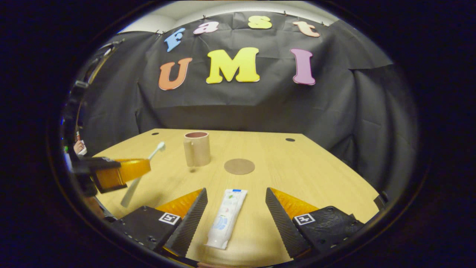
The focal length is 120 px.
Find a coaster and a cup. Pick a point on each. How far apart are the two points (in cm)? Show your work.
Coaster: pixel (240, 166), depth ≈ 35.2 cm
Cup: pixel (196, 149), depth ≈ 33.3 cm
Gap across the image ≈ 14.1 cm
Depth gap = 35.2 - 33.3 = 1.9 cm
Total distance = √(gap across the image² + depth gap²) = √(14.1² + 1.9²) = 14.2 cm
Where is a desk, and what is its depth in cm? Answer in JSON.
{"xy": [297, 175], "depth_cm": 29.8}
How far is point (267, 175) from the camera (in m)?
0.31
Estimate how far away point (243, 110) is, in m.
0.74
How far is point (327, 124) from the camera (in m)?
0.63
